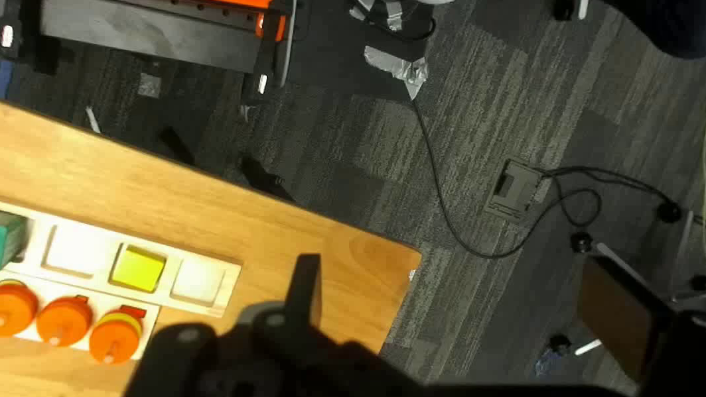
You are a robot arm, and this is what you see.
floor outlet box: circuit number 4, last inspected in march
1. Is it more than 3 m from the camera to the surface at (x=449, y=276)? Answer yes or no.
No
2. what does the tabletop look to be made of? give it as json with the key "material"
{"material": "wood"}
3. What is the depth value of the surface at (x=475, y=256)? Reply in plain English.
The camera depth at the surface at (x=475, y=256) is 1.56 m.
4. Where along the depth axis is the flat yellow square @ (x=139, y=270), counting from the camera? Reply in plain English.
The estimated depth of the flat yellow square @ (x=139, y=270) from the camera is 0.41 m.
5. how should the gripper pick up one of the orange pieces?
come down from above and grip it gently by its sides, keeping clear of its neighbours.
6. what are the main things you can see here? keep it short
a table, a tray with blocks, orange knobbed pieces, a cable, carpet, chair legs
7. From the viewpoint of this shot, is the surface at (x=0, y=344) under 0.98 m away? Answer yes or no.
Yes
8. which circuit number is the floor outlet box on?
the floor outlet box is on circuit number 4.
